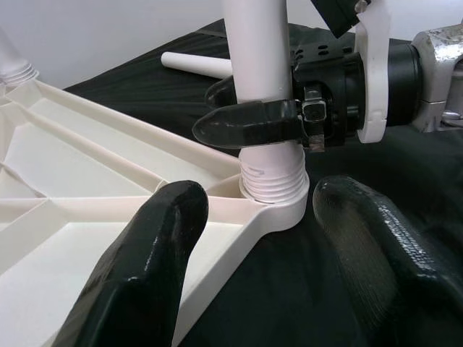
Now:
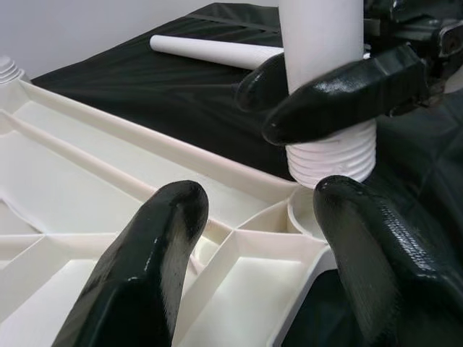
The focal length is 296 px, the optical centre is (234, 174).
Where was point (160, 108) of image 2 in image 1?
[165, 117]
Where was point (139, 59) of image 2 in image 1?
[151, 73]
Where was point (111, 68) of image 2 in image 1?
[125, 81]
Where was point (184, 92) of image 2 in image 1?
[188, 103]
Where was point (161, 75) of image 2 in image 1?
[169, 88]
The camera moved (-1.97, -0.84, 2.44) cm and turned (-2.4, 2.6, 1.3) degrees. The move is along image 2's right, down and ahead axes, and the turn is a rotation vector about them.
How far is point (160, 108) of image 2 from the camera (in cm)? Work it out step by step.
Match in image 1: (165, 117)
Lens distortion: small
Corrected for the turn = (165, 117) rotated by (2.4, -2.6, -1.3) degrees = (149, 105)
Shift in x = 149 - 160 = -11 px
Pixels from centre = 149 - 234 = -85 px
Depth = (focal length * move right - pixels from centre * move ahead) / shift = (296 * (-1.97) - (-85) * 2.44) / (-11) = (-583.12 - (-207.4)) / (-11) = -375.72 / (-11) = 34.2 cm
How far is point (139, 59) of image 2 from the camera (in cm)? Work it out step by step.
Match in image 1: (151, 73)
Lens distortion: small
Corrected for the turn = (151, 73) rotated by (2.4, -2.6, -1.3) degrees = (132, 60)
Shift in x = 132 - 139 = -7 px, too small to triangulate
Estimated depth ≈ 46.0 cm
